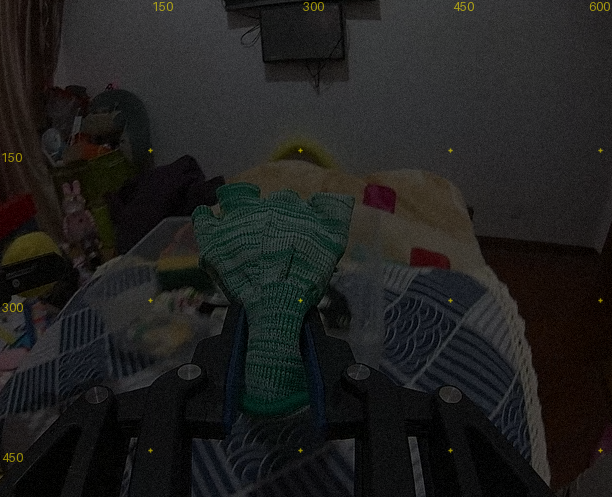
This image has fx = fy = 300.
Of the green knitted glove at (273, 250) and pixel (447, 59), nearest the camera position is the green knitted glove at (273, 250).
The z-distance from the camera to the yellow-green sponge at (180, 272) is 315 millimetres.
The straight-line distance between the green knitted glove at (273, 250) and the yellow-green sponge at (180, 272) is 237 millimetres.
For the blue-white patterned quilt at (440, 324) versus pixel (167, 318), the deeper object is the blue-white patterned quilt at (440, 324).
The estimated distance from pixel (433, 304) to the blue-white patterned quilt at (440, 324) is 24 millimetres.
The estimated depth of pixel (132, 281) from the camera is 293 millimetres.
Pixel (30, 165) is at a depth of 1148 millimetres.
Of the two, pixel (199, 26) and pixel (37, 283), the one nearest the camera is pixel (37, 283).
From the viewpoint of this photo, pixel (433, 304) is 268 millimetres away.
